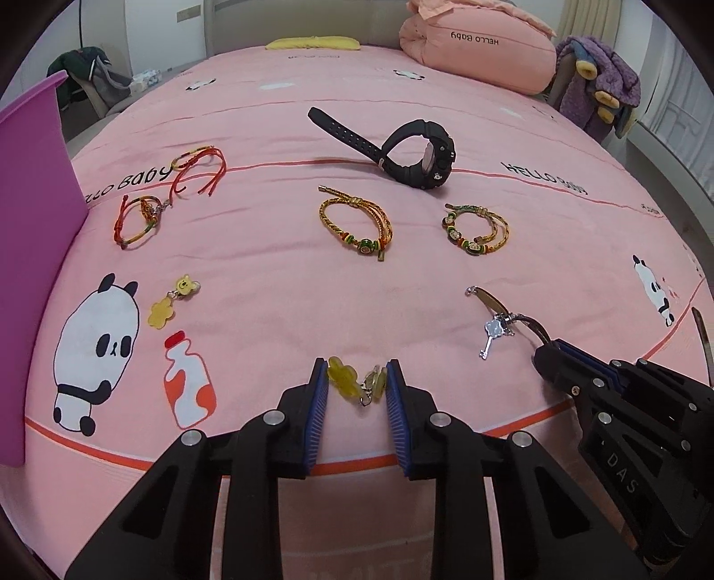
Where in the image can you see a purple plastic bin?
(31, 250)

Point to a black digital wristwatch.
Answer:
(420,154)

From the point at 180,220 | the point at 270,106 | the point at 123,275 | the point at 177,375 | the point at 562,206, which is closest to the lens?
the point at 177,375

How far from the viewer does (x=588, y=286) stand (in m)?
0.181

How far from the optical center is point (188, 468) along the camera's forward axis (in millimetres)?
51

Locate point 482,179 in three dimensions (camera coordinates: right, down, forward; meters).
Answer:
(0.134, -0.128, 0.254)

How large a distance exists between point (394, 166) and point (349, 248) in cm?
11.4

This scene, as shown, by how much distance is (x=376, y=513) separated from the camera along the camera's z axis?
93mm

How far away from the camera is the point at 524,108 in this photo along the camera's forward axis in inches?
24.65

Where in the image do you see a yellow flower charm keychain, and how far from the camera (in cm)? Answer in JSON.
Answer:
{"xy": [351, 381], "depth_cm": 12.5}

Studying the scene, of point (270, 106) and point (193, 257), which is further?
point (270, 106)

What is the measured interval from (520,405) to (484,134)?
1.328 feet

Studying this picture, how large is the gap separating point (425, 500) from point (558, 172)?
47.9 cm

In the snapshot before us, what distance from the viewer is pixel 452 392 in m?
0.128

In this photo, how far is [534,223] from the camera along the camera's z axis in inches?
8.68

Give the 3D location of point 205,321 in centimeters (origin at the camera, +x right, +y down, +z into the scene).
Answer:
(-8.6, 1.3, 13.7)

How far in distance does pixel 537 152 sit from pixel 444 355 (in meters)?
0.452

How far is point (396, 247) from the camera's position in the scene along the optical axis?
179mm

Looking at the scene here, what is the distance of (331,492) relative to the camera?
3.85 inches

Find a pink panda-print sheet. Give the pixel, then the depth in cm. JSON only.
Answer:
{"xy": [268, 277], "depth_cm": 15.7}

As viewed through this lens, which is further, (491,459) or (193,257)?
(193,257)
